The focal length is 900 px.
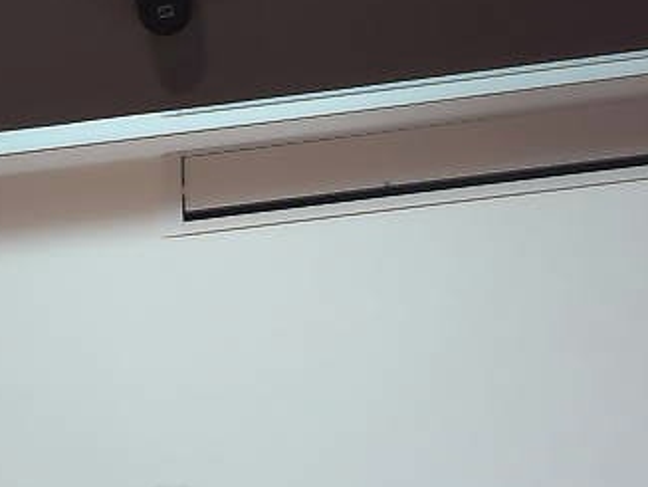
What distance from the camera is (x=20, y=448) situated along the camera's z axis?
0.356 metres

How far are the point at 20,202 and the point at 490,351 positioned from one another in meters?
0.307

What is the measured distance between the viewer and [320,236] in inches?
19.38

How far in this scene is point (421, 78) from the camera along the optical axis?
0.631 meters

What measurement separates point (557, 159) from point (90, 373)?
12.17 inches

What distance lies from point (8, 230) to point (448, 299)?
10.20 inches

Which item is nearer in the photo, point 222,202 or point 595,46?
point 222,202

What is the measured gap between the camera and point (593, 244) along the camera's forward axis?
0.469m

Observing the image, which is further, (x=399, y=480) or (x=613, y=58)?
(x=613, y=58)

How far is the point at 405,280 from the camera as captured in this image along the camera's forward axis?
450 millimetres

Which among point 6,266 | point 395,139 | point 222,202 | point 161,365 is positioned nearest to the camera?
point 161,365

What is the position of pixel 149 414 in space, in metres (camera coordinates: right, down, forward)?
(-0.072, 0.070, 0.370)

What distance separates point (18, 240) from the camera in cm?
50.6

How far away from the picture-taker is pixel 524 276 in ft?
1.472

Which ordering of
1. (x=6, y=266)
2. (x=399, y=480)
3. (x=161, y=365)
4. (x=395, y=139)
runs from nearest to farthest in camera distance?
(x=399, y=480)
(x=161, y=365)
(x=6, y=266)
(x=395, y=139)

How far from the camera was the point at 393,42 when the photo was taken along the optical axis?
613 mm

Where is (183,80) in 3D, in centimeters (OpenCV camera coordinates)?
(-9.5, -11.1, 60.2)

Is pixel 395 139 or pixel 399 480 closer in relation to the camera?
pixel 399 480

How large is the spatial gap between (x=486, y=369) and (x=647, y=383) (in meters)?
0.060

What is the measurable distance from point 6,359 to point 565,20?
0.430m

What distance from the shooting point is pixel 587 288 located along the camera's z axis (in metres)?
0.436

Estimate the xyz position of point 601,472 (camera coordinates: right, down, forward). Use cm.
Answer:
(9.6, 7.9, 33.7)

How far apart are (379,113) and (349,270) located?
0.205 meters
